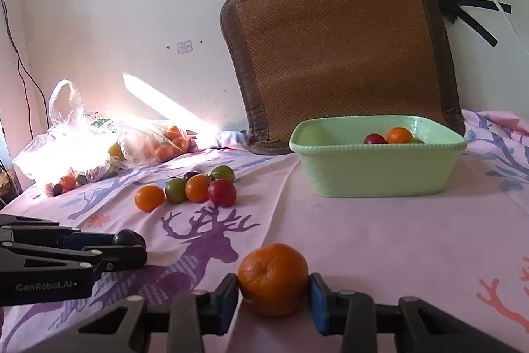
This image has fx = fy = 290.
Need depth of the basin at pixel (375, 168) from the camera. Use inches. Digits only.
9.4
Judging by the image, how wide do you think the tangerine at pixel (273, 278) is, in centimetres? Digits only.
3.3
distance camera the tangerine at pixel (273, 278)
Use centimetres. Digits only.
12.6
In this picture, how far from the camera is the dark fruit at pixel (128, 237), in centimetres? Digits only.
20.2
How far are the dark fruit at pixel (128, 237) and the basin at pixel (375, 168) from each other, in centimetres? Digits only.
21.0
